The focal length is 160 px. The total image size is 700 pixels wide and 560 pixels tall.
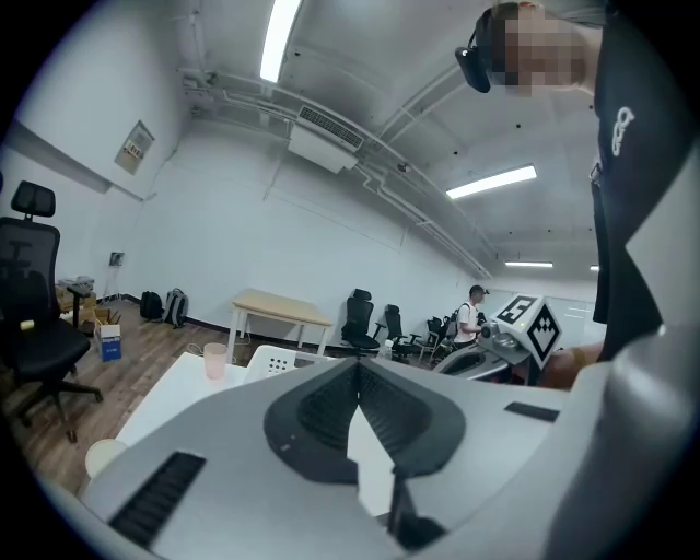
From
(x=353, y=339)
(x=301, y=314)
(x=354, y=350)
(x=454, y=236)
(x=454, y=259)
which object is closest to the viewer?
(x=301, y=314)

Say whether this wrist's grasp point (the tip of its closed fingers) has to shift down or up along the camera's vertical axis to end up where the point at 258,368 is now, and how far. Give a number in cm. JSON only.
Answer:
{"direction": "down", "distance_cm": 14.6}

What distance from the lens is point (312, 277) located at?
252.1cm

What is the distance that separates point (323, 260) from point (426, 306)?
2626 millimetres

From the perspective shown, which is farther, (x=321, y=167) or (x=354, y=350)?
(x=354, y=350)

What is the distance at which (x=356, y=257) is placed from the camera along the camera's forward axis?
9.248ft

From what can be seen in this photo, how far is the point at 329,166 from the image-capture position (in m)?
2.237

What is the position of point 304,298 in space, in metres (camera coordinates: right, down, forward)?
(-0.765, 0.313, 2.499)

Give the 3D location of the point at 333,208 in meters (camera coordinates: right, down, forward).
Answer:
(-0.339, -1.138, 2.567)

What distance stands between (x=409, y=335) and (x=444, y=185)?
10.515 feet

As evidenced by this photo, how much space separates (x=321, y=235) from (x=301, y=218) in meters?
0.405

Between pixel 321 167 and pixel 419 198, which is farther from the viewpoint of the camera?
pixel 419 198

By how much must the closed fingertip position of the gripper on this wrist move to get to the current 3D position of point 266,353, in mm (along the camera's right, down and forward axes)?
(-210, 122, 226)

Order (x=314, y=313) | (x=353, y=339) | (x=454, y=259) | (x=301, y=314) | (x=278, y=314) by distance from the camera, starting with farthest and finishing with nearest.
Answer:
(x=454, y=259) > (x=353, y=339) > (x=314, y=313) > (x=301, y=314) > (x=278, y=314)

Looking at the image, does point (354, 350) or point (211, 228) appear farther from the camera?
point (354, 350)

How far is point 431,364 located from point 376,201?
3.514m

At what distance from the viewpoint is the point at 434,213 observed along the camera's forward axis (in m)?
3.260

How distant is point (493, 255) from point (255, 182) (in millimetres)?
6018

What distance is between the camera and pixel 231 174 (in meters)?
1.827

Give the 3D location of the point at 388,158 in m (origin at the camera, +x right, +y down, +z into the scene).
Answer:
(0.573, -1.972, 2.336)

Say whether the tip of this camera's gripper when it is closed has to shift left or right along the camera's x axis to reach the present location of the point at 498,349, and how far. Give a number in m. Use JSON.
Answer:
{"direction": "right", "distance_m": 0.187}

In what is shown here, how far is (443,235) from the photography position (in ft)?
10.255

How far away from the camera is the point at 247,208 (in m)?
2.008

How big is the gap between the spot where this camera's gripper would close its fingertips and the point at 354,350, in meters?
3.061

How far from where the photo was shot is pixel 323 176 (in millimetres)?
2443

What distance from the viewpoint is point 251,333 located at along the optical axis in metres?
2.148

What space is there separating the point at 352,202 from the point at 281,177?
1.225 m
